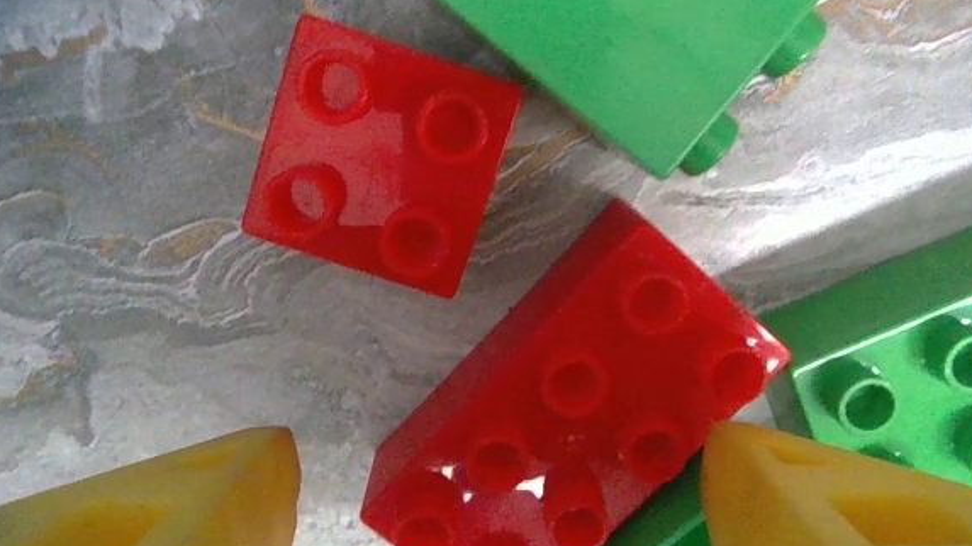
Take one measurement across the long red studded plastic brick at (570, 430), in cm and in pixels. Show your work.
True size ≈ 3.5 cm
Edge pixels: (480, 344), (644, 500)
Size in pixels = √((644 − 480)² + (500 − 344)²) = 226 px
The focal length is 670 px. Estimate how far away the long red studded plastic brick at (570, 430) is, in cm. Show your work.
Depth = focal length × true size / size in pixels = 670 × 3.5 / 226 = 10.4 cm
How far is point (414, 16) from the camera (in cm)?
10.5
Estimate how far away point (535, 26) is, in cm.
7.5
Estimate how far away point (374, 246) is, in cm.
9.3
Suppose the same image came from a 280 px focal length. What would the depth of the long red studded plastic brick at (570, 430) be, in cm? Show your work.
Depth = focal length × true size / size in pixels = 280 × 3.5 / 226 = 4.3 cm
